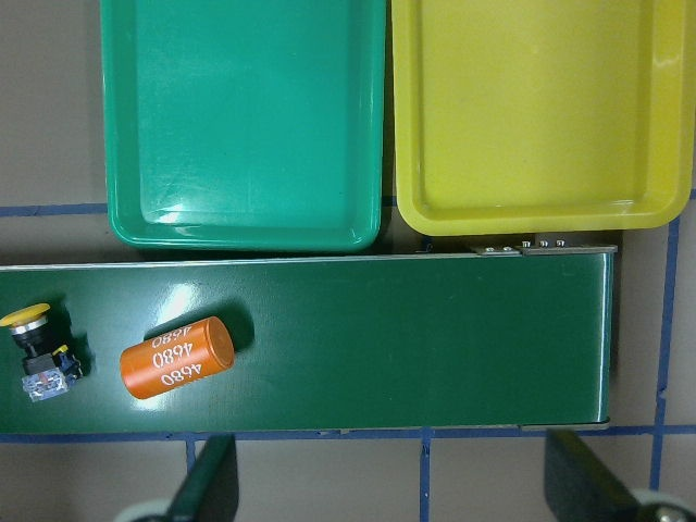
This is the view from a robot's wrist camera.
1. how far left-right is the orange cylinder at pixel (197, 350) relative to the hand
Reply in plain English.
The left/right displacement of the orange cylinder at pixel (197, 350) relative to the tool tip is 13.6cm to the left.
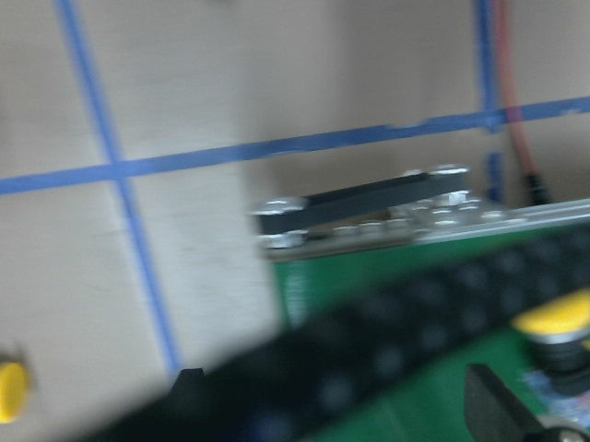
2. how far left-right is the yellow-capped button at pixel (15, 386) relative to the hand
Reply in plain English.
The left/right displacement of the yellow-capped button at pixel (15, 386) relative to the tool tip is 20.9cm to the left.
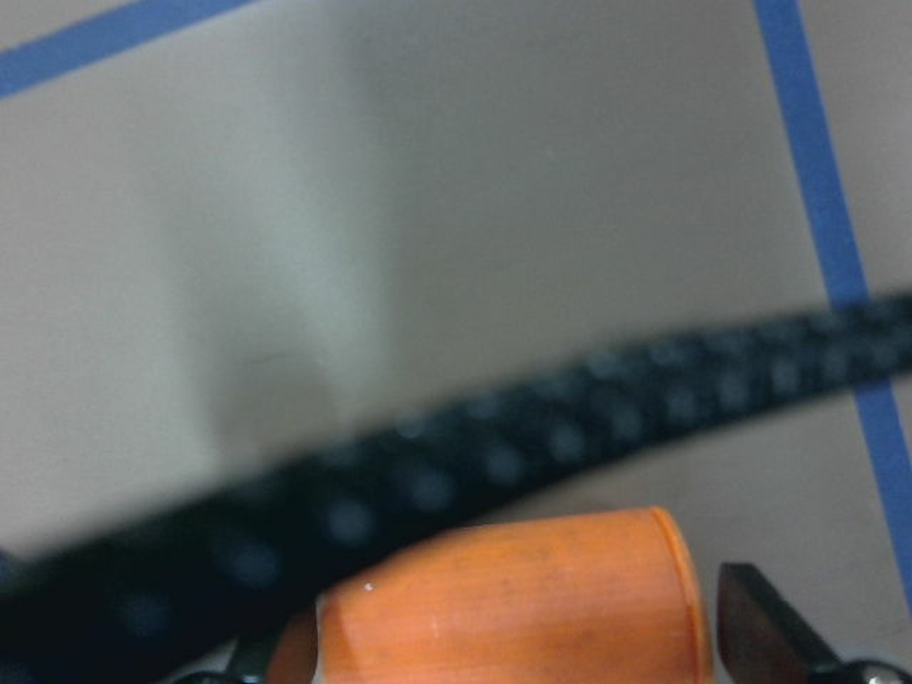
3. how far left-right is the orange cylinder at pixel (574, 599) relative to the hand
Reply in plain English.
The left/right displacement of the orange cylinder at pixel (574, 599) relative to the tool tip is 1.2cm to the right.
